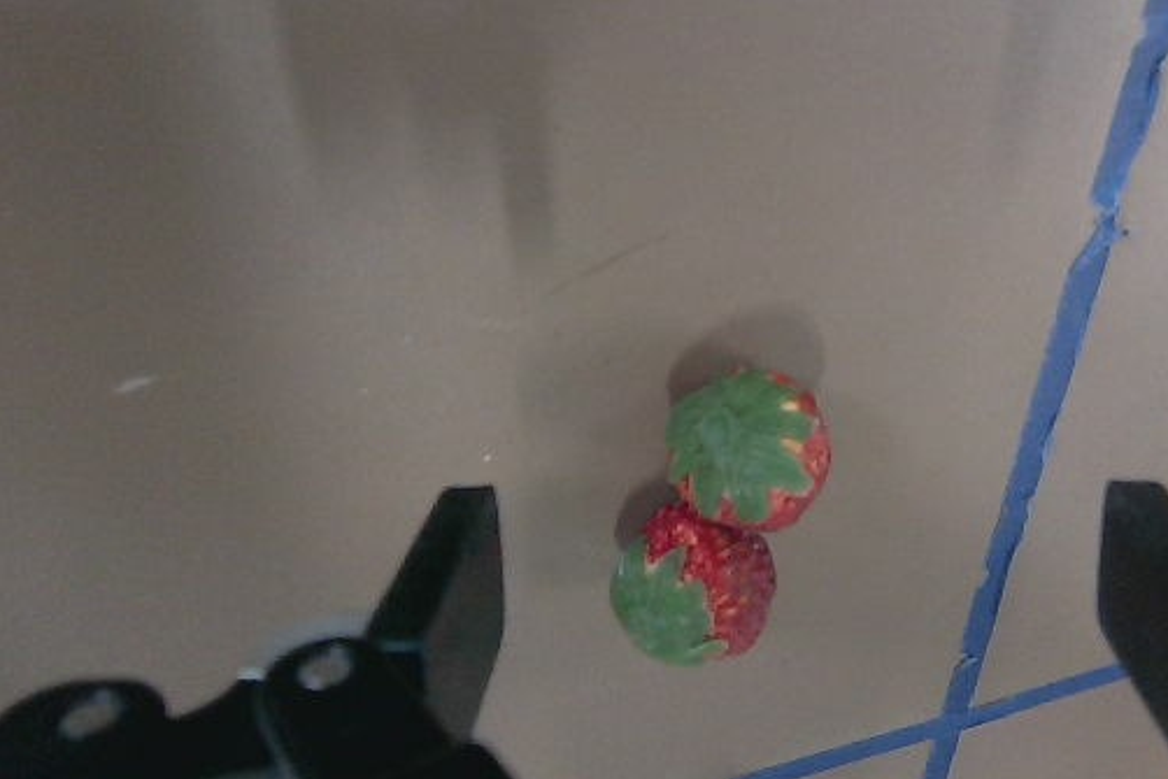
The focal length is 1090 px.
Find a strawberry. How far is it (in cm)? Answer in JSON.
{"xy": [694, 582], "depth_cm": 21.0}
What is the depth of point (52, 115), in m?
0.150
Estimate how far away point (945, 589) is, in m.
0.283
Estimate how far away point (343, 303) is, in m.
0.180
